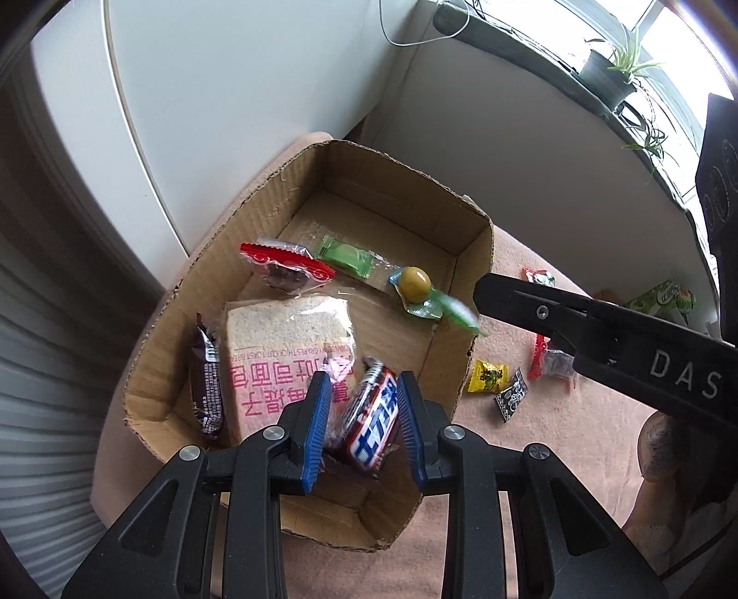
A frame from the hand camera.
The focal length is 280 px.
As for the box near (475,249) and the dark bar near (206,382), the farther away is the box.
The distance from the camera to the bread near (288,350) is 16.3 centimetres.
Comparing the pink cloth near (587,434) with the red pouch near (286,267), the nearer to the camera is the red pouch.
Going straight from the bread near (288,350) to point (431,179) covers 17.3 centimetres.
From the lens, the jelly cup near (415,288) is about 21.9 centimetres away.
The box near (475,249) and the pink cloth near (587,434) are 27.0 centimetres apart.
The Euclidean distance from the red pouch near (286,267) to the yellow candy near (488,375) measures 18.3 centimetres.
